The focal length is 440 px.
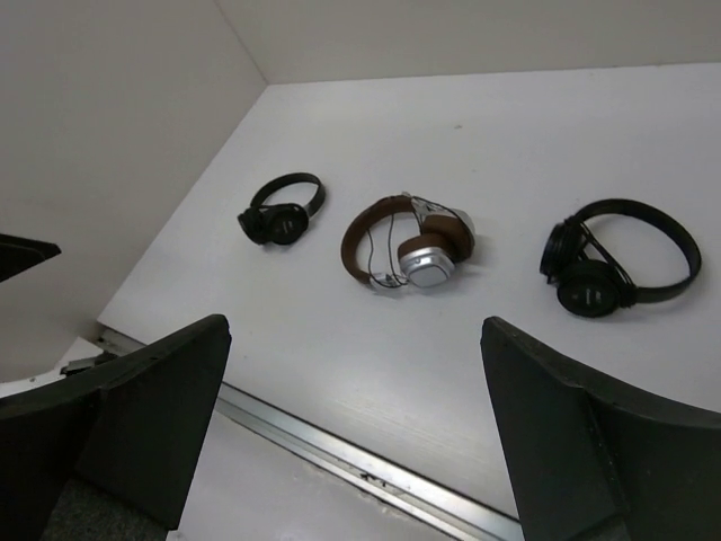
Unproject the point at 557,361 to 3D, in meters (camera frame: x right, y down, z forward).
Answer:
(0.042, 0.021, 0.100)

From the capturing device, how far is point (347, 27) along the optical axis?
87.8cm

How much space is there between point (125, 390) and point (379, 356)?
525mm

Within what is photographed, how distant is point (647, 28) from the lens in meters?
0.650

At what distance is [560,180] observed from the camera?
63.8 centimetres

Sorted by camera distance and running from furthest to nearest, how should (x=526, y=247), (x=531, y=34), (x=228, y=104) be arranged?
(x=228, y=104) → (x=531, y=34) → (x=526, y=247)

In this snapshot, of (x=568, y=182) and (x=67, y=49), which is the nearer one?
(x=568, y=182)

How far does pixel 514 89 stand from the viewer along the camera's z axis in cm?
77.5

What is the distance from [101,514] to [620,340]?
53.2 cm

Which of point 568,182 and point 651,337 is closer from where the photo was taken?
point 651,337

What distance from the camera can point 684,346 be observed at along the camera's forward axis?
468 mm

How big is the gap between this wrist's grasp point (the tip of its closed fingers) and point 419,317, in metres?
0.466

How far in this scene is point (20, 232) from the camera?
0.753 meters

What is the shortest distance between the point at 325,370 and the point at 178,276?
40.2cm

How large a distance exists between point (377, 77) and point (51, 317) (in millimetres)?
806

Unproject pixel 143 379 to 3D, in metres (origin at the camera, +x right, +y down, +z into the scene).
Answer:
(-0.048, 0.024, 0.094)

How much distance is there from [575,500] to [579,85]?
791 millimetres

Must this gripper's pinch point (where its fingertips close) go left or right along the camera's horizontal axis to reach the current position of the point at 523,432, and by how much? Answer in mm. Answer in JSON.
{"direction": "right", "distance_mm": 44}

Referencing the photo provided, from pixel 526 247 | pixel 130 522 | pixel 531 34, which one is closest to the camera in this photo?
pixel 130 522

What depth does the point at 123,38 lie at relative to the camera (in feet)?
2.745

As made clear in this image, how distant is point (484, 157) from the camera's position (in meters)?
0.718

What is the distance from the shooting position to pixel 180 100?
0.954 metres

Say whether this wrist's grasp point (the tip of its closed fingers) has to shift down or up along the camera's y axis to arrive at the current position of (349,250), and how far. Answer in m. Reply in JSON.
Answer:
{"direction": "up", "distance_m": 0.045}

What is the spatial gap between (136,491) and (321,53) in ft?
3.348

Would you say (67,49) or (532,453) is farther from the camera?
(67,49)

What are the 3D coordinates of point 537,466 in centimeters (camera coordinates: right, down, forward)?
(3.7, 4.4, 9.8)

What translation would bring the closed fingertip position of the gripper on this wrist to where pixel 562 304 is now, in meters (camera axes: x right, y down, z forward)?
(0.232, 0.025, 0.369)
